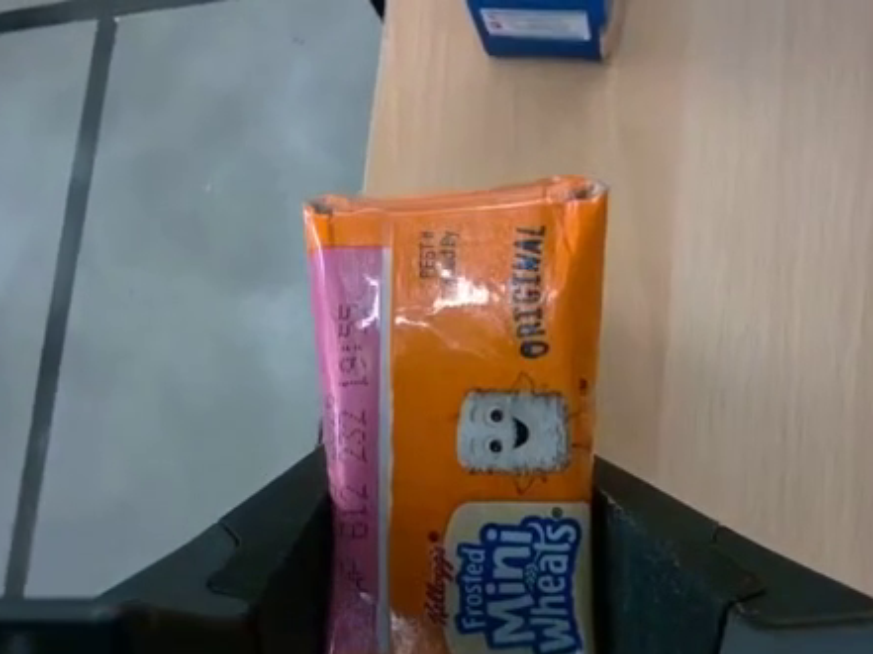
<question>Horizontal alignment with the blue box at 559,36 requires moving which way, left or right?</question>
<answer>Right for the blue box at 559,36.</answer>
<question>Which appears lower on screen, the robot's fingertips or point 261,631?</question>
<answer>In the photo, point 261,631 appears lower than the robot's fingertips.</answer>
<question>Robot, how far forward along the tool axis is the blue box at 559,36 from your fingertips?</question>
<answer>Looks like 12.4 centimetres.</answer>
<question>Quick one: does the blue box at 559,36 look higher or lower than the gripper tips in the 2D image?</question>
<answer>In the 2D image, the blue box at 559,36 appears higher than the gripper tips.</answer>
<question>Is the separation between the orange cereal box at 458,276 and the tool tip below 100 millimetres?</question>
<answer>yes</answer>
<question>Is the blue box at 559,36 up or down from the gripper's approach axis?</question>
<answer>Move the gripper up.</answer>
